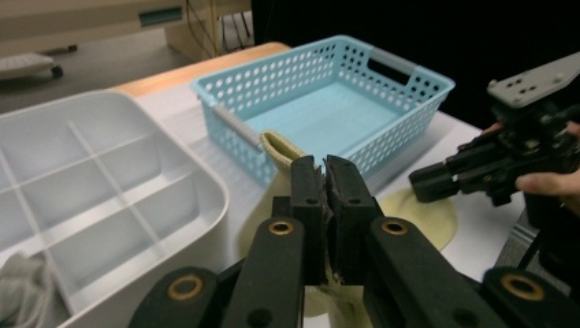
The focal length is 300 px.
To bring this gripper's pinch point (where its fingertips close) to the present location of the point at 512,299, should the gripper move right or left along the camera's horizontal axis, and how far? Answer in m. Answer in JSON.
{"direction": "right", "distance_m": 0.029}

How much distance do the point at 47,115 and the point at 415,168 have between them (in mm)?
430

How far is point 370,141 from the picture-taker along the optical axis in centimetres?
30.3

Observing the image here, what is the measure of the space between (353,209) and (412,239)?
0.016m

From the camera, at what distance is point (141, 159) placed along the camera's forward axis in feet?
1.056

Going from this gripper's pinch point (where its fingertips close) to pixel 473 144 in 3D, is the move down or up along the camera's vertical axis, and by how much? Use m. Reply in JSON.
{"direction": "up", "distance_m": 0.023}

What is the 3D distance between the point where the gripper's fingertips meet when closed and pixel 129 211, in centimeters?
20.1

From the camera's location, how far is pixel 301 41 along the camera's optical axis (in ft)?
4.604

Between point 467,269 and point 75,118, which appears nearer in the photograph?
point 467,269

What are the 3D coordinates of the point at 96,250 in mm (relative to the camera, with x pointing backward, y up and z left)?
(-245, -72, 162)

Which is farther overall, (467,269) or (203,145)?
(203,145)

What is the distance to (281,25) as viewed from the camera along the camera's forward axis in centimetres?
144.8

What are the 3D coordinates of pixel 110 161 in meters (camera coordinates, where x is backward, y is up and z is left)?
(-0.298, 0.002, 0.182)

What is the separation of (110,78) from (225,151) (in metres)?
1.630

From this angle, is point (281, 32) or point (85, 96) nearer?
point (85, 96)

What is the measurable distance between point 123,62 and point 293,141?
182.4 centimetres

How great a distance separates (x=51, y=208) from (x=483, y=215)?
1.491 ft

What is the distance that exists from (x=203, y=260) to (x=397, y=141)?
0.271 meters

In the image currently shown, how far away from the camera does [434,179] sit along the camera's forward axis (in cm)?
29.9

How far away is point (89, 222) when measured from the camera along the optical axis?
29.2cm

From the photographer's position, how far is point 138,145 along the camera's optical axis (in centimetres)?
31.2

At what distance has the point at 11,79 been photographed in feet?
5.080

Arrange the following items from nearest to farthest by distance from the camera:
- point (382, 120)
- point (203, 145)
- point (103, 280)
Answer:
1. point (103, 280)
2. point (203, 145)
3. point (382, 120)

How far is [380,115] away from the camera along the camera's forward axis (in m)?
0.478

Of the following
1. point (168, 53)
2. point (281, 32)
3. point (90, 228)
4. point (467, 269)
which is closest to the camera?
point (90, 228)

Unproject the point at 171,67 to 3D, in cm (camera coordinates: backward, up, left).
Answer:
(-181.1, 59.1, 73.0)

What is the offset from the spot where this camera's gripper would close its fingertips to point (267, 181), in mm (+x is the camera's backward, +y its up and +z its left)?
(-218, -17, 36)
